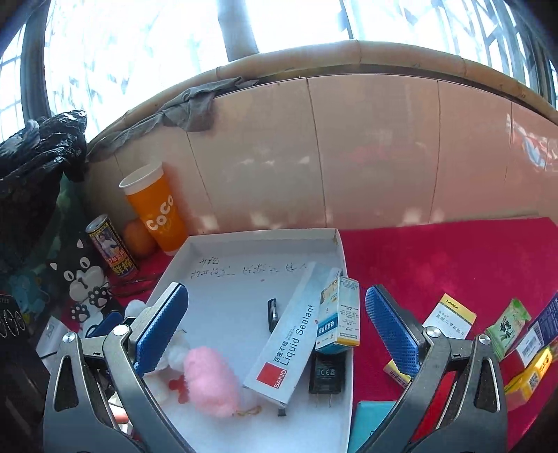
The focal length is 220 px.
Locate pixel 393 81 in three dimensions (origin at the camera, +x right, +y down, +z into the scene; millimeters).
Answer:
(160, -200, 211)

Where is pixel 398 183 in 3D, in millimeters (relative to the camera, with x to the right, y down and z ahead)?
(194, -70, 297)

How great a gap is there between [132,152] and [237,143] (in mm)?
221

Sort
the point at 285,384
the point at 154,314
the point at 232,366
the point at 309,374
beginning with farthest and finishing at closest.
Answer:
the point at 232,366 > the point at 309,374 > the point at 285,384 > the point at 154,314

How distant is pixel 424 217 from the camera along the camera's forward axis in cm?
32.0

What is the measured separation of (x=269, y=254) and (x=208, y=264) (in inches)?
4.21

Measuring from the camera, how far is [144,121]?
297 mm

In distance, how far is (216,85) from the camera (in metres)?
0.262

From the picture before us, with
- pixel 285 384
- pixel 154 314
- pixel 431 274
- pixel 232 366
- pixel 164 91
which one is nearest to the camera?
pixel 154 314

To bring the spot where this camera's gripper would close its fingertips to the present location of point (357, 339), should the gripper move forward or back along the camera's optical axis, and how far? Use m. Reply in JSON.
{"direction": "forward", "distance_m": 0.027}

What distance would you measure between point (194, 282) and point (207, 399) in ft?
0.692

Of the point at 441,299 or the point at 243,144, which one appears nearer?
the point at 441,299

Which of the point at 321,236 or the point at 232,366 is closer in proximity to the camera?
the point at 232,366

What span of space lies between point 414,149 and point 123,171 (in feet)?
1.767

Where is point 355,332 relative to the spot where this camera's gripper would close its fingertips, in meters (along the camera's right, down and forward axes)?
(0.066, 0.053, 0.030)

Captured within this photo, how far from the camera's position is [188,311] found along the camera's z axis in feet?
0.902

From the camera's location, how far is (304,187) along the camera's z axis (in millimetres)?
331

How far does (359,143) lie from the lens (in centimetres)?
27.5

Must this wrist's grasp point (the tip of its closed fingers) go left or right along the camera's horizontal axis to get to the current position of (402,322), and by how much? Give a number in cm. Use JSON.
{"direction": "right", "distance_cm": 5.0}

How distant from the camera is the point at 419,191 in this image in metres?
0.295

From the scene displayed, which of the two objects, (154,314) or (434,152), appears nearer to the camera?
(154,314)

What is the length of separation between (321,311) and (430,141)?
11.38 inches

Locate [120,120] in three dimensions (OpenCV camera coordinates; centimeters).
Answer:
(-31.9, -22.1, 31.4)

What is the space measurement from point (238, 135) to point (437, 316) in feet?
1.161

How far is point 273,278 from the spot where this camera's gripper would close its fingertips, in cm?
17.7

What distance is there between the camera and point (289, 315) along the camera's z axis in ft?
0.690

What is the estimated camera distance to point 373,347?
0.190 meters
